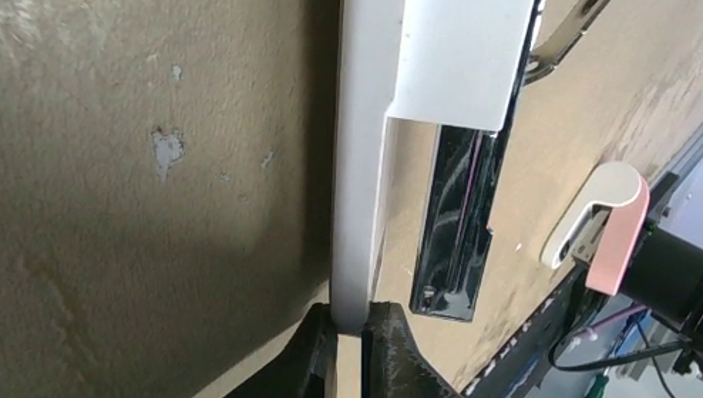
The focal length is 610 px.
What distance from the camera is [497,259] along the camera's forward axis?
262 millimetres

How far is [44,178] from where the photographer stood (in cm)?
8.3

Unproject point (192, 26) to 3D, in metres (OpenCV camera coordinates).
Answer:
(-0.022, -0.025, 0.090)

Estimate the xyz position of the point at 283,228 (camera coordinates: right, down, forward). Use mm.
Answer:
(-14, 6, 130)

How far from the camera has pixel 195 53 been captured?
0.302ft

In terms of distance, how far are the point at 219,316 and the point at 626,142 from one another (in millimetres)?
302

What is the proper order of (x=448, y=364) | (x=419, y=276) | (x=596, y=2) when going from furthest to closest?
1. (x=448, y=364)
2. (x=596, y=2)
3. (x=419, y=276)

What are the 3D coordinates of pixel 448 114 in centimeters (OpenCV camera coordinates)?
(1.7, -1.4, 10.3)

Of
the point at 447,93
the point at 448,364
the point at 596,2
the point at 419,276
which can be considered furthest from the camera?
the point at 448,364

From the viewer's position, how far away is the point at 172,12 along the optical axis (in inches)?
3.38

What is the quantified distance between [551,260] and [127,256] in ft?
0.85

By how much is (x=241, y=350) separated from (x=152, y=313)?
0.03m

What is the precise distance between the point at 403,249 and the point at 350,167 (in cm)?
7.5

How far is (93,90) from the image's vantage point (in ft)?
0.27

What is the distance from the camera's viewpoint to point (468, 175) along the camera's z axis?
0.12 meters

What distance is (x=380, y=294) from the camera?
0.18m

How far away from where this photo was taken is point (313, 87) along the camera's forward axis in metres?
0.12

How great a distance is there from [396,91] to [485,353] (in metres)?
0.26

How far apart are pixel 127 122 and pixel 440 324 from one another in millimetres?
182

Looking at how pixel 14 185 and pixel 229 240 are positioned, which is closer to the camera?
pixel 14 185

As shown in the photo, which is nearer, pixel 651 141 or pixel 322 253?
pixel 322 253

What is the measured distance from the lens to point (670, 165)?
0.54 metres

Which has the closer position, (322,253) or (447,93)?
(447,93)
